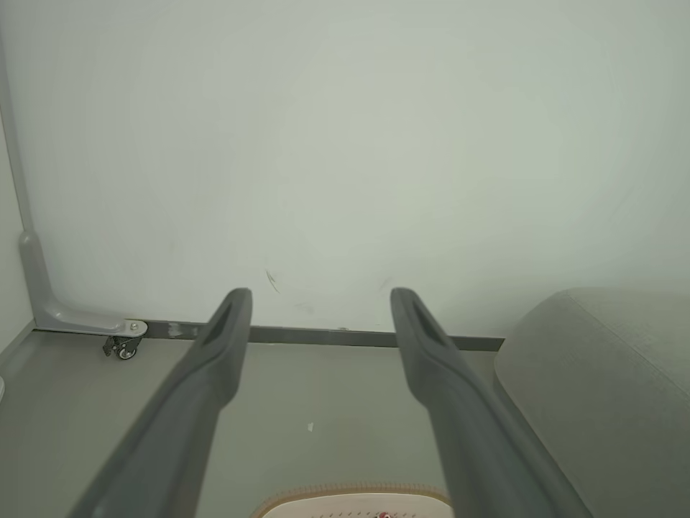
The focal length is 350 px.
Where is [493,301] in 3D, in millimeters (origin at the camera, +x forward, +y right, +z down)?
(917, 376, 109)

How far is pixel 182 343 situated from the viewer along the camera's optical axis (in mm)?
785

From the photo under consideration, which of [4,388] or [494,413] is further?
[4,388]

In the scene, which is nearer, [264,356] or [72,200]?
[72,200]

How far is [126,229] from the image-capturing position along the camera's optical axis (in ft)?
2.134

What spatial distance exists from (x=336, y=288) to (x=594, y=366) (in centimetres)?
48.6

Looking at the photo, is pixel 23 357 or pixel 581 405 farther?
pixel 23 357

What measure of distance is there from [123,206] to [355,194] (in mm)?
437

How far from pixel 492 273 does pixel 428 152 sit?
35.8 cm

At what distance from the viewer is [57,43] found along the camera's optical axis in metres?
0.491

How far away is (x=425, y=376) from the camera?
0.268 feet

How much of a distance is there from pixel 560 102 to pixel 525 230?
275 millimetres

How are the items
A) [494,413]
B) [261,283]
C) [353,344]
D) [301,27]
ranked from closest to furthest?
[494,413]
[301,27]
[261,283]
[353,344]

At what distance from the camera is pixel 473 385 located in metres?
0.072

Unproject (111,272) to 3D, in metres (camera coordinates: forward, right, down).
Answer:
(0.684, -0.472, 0.028)

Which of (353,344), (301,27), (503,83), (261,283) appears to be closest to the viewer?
(301,27)

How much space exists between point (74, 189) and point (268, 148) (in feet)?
1.168

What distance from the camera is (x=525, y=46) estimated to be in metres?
0.616

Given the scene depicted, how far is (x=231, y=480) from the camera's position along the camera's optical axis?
55.0 centimetres

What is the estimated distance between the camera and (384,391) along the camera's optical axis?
2.601 feet

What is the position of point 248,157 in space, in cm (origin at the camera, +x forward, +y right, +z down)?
(62.9, -17.6, -18.4)

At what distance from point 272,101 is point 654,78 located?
745mm

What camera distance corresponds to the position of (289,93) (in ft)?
1.935
